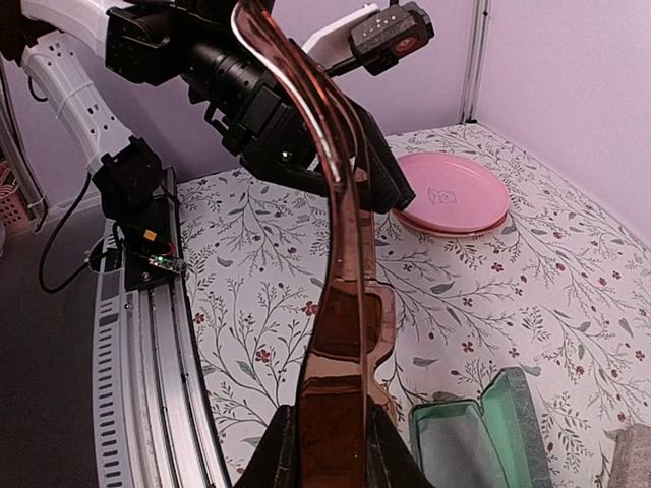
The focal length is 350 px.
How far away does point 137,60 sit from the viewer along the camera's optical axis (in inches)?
8.63

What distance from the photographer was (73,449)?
24.1cm

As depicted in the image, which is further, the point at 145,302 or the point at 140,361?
the point at 145,302

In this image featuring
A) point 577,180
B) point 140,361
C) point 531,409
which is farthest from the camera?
point 577,180

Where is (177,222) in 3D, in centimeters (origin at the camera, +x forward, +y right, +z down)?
(50.1, -23.0, -3.0)

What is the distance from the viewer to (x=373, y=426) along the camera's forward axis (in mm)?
77

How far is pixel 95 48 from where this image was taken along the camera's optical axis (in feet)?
0.745

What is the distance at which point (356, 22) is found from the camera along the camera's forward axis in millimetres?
182

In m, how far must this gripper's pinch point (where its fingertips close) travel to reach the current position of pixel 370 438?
0.021

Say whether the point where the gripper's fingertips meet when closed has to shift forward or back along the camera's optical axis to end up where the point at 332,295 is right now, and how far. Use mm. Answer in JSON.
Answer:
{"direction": "back", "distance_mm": 23}

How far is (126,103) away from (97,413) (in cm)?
50.8

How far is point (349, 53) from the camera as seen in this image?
0.653 ft

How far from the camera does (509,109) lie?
69.9cm

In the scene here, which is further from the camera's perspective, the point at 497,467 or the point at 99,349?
the point at 99,349

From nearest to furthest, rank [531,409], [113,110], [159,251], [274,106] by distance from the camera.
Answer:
[274,106] < [531,409] < [159,251] < [113,110]

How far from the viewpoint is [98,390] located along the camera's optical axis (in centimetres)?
29.4

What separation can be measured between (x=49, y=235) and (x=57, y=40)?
360 mm

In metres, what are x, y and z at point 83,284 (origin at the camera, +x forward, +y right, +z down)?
(0.408, -0.345, 0.060)

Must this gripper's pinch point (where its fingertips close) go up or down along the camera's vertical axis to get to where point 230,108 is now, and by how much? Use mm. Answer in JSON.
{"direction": "up", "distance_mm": 144}

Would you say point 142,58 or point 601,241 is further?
point 601,241

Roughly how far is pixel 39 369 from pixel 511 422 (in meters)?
0.499

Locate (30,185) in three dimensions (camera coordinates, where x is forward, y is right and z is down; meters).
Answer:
(0.492, -0.572, -0.109)

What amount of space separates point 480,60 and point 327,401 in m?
0.888

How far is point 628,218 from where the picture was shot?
48.2 centimetres

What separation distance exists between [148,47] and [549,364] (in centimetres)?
48.1

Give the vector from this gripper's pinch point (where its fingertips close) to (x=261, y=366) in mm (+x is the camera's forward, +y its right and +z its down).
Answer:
(236, -67, 73)

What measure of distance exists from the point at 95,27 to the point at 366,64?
24.0 cm
